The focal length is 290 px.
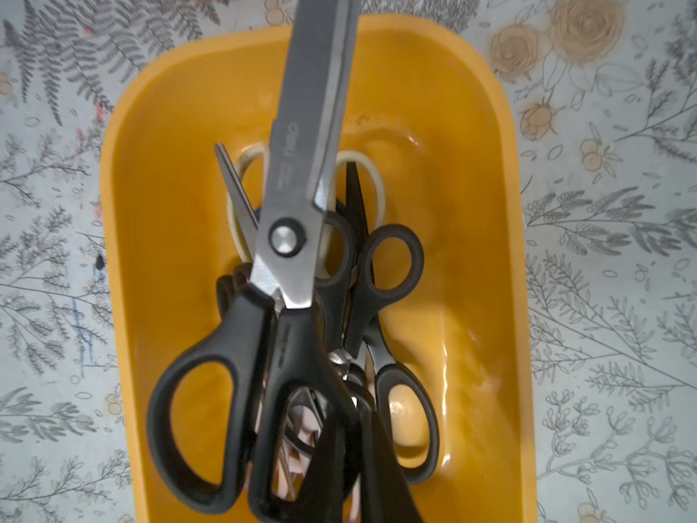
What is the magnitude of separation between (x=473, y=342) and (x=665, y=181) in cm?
14.1

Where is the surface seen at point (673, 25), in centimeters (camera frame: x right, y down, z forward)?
(18.0, -12.2, 15.9)

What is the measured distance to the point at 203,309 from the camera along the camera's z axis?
168 millimetres

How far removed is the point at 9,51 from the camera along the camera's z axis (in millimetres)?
191

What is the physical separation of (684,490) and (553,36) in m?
0.259

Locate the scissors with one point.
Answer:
(389, 271)

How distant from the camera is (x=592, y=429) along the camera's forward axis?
0.568ft

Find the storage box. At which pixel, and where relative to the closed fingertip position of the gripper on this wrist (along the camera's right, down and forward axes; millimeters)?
(156, 181), offset (-91, -85, 42)

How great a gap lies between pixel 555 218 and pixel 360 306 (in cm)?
12.6

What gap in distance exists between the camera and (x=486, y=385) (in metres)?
0.139

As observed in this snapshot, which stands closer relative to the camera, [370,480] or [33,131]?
[370,480]

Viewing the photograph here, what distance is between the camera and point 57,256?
19.5 centimetres

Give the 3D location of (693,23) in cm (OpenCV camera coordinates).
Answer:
(19.0, -12.2, 15.9)

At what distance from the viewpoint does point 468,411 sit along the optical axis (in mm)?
162

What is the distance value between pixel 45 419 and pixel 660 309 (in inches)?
15.52

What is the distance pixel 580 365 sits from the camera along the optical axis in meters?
0.172

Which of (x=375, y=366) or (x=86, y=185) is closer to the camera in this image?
(x=375, y=366)

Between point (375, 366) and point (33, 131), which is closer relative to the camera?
point (375, 366)

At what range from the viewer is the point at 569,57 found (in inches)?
6.48
